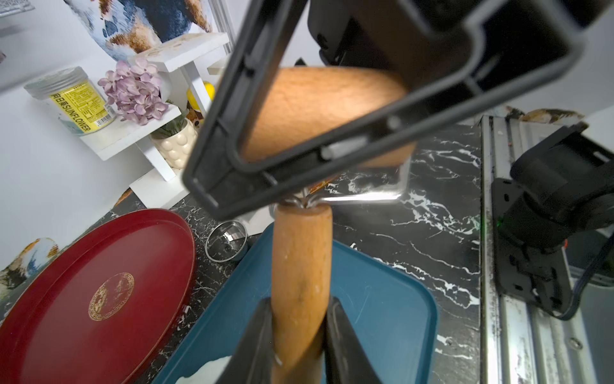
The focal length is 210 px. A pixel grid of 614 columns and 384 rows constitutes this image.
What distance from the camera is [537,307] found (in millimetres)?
262

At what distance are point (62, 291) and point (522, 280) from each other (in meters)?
0.71

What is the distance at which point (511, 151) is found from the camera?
1.400 ft

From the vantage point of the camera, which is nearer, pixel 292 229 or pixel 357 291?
pixel 292 229

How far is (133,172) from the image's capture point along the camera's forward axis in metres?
0.55

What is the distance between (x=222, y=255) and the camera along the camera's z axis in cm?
37.5

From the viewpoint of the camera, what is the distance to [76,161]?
1.477ft

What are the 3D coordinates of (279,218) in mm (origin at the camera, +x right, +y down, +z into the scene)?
(-8, 11, 79)

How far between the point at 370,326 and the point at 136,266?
40.0 centimetres

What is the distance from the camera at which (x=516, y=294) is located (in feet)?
0.88

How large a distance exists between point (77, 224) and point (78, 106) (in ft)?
0.84

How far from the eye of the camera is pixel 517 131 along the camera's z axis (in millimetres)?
458

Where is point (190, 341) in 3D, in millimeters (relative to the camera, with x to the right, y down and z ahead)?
(-149, 196, 291)

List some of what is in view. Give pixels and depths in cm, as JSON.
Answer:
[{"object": "dough", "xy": [204, 371], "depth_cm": 25.4}, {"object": "rolling pin", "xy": [300, 266], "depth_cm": 7.6}]

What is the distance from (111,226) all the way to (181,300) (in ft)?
0.84

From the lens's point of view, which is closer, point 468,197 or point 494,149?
point 468,197

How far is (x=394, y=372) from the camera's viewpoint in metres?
0.24

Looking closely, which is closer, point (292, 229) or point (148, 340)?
point (292, 229)
